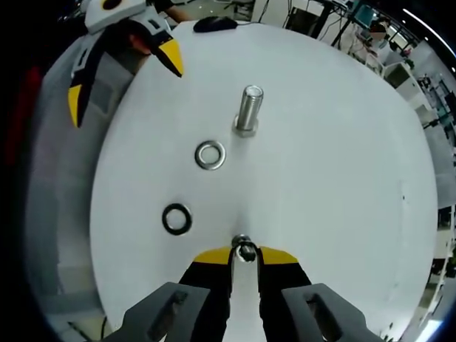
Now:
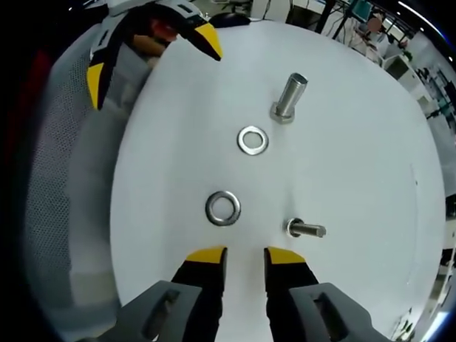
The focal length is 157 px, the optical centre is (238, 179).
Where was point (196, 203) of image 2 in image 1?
[156, 213]
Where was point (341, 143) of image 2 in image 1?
[310, 157]
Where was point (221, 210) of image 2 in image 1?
[175, 220]
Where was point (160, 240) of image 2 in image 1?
[128, 242]
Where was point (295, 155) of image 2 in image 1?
[253, 170]
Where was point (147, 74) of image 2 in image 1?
[128, 83]
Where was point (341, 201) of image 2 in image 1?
[303, 218]
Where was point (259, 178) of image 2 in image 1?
[212, 192]
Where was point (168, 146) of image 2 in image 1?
[136, 158]
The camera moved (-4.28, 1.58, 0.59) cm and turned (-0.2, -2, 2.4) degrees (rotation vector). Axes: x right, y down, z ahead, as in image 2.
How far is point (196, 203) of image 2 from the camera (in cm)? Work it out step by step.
Match in image 1: (156, 213)
Lens distortion: too large to triangulate
Estimated depth ~ 15.3 cm
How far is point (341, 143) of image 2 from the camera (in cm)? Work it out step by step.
Match in image 1: (310, 157)
Lens distortion: too large to triangulate
Estimated depth ~ 18.0 cm
